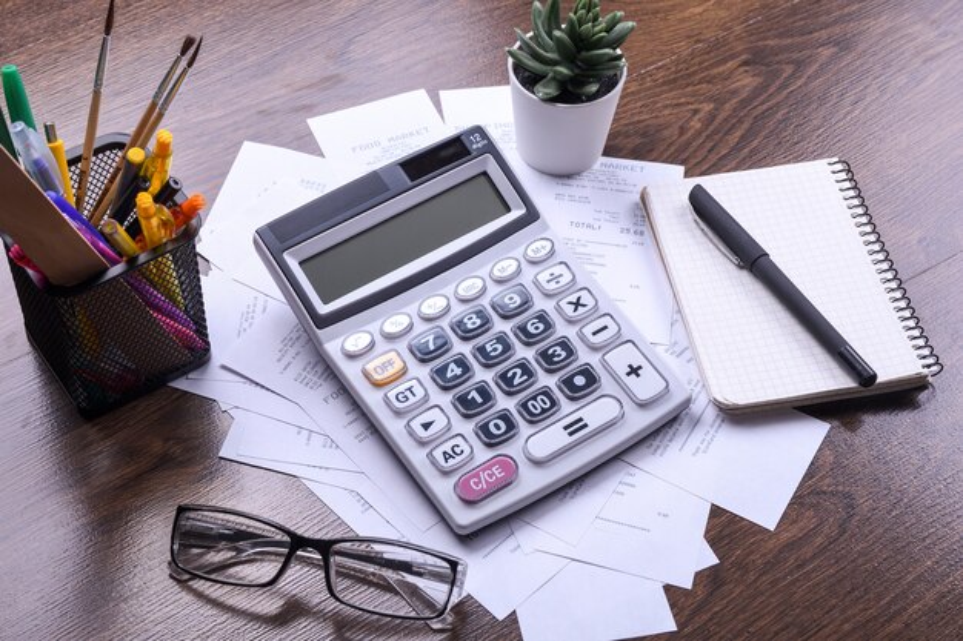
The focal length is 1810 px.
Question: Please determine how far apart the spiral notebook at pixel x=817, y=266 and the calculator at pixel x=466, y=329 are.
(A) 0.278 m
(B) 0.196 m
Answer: (B)

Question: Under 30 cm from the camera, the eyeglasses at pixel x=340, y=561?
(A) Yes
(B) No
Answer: (B)

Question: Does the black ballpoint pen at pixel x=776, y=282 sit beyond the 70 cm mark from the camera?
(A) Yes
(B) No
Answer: (A)

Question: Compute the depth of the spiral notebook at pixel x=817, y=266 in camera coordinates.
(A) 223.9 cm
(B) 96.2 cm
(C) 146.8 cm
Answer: (B)

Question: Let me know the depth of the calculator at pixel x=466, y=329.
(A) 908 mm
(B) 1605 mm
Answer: (A)

